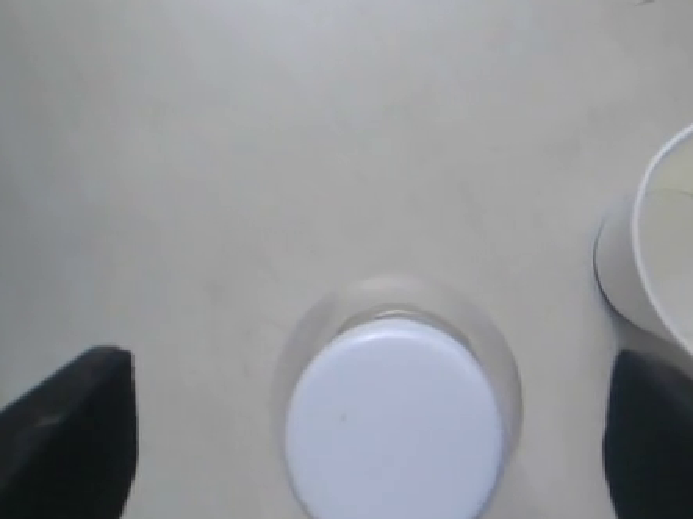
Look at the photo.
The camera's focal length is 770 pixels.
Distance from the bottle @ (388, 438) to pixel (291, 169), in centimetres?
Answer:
approximately 17.9 cm
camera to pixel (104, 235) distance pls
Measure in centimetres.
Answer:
approximately 30.4 cm
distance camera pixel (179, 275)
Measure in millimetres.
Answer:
approximately 301 mm
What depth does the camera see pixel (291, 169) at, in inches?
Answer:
approximately 11.8 in
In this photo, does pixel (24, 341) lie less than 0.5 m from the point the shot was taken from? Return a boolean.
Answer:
true
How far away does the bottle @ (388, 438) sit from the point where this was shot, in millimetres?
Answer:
approximately 136 mm
